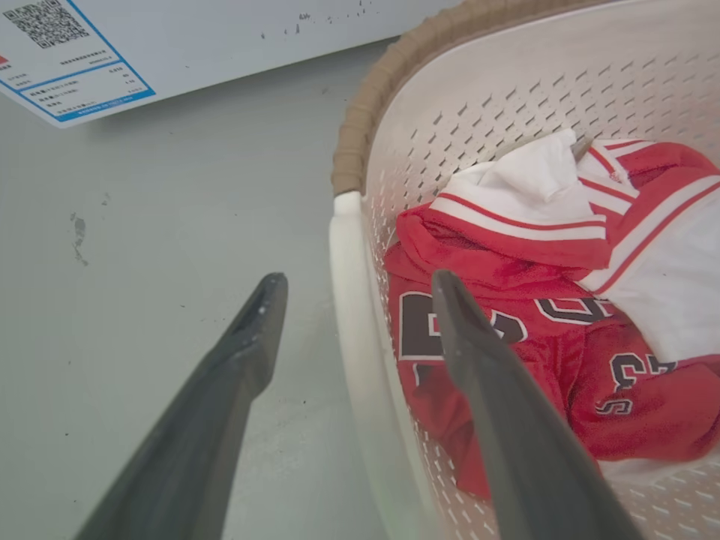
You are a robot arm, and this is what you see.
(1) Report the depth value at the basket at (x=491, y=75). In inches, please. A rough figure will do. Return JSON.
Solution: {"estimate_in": 7}
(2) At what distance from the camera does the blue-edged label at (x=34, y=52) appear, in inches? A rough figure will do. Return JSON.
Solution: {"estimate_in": 8}
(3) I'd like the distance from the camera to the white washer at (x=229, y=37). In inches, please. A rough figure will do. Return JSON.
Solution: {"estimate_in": 9}
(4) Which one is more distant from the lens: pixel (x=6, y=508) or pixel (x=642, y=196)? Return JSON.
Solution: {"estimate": "pixel (x=6, y=508)"}
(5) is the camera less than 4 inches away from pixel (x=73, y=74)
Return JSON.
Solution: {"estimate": false}
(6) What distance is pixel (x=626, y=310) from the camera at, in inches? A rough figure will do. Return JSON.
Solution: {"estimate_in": 8}
